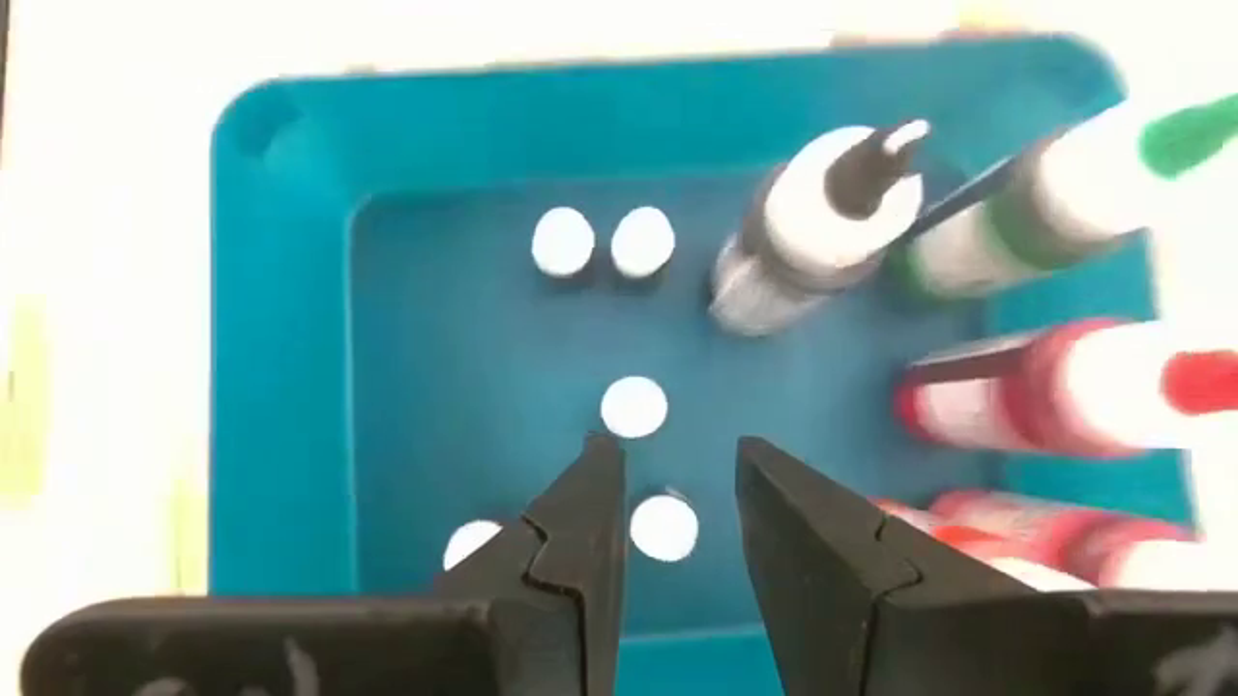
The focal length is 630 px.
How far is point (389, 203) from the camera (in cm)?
22.8
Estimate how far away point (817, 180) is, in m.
0.13
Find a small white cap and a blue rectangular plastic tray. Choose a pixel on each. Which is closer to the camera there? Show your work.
Small white cap: pixel (633, 399), depth: about 18.4 cm
Blue rectangular plastic tray: pixel (414, 370), depth: about 22.2 cm
Compare the depths: 18.4 < 22.2
Closer: small white cap
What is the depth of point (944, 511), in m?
0.20
